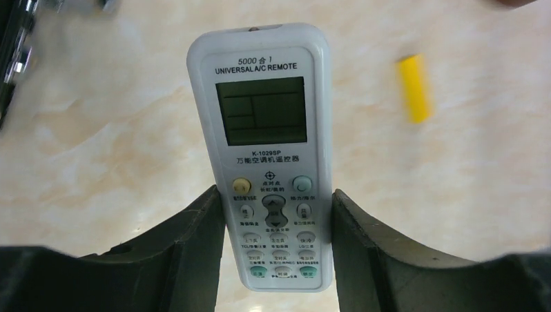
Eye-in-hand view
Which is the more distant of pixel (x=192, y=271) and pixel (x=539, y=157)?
Pixel (x=539, y=157)
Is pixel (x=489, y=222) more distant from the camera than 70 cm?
No
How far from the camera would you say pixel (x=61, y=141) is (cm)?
20.7 cm
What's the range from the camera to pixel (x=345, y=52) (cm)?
30.1 cm
